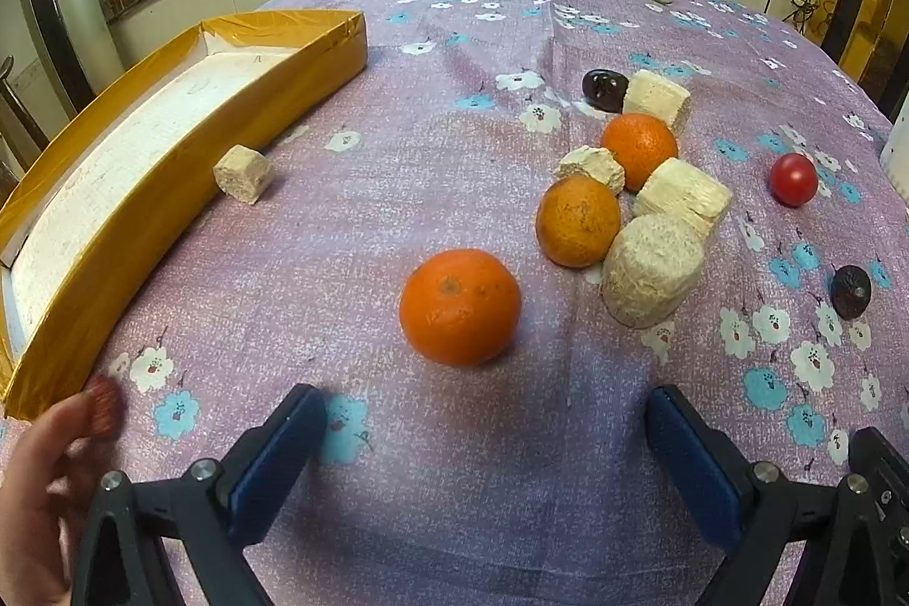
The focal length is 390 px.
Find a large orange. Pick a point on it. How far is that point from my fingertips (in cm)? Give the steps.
Where the fingertips would meet: pixel (482, 376), depth ≈ 13.1 cm
Large orange: pixel (460, 301), depth ≈ 10.0 cm
Ahead = object depth − fingertip depth = 10.0 − 13.1 = -3.1 cm
Right of the fingertips ≈ -0.6 cm
Down from the fingertips ≈ -2.8 cm
Total distance = √(ahead² + right² + down²) = √((-3.1)² + (-0.6)² + (-2.8)²) = 4.2 cm
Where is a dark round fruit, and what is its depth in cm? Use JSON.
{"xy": [602, 86], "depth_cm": 18.3}
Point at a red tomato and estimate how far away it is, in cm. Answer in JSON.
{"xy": [794, 182], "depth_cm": 14.7}
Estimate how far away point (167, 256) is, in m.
0.141
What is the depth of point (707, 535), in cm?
6.1
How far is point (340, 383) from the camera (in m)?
0.113
